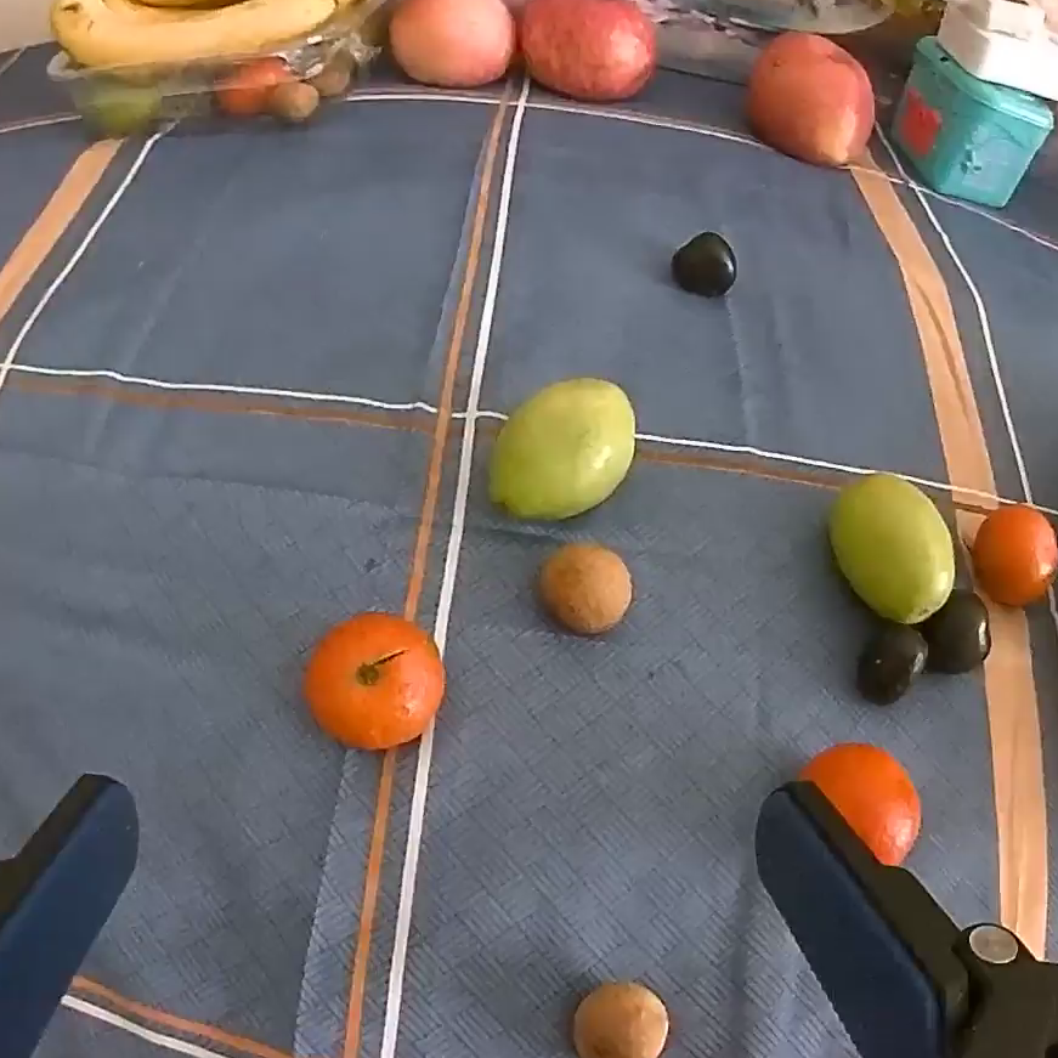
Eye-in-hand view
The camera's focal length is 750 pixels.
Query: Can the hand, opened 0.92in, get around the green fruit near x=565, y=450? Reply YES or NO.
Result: NO.
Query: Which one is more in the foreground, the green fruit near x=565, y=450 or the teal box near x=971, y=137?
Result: green fruit
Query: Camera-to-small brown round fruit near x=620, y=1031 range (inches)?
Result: 6.1
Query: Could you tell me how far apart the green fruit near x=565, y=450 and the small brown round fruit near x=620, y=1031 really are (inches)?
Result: 6.4
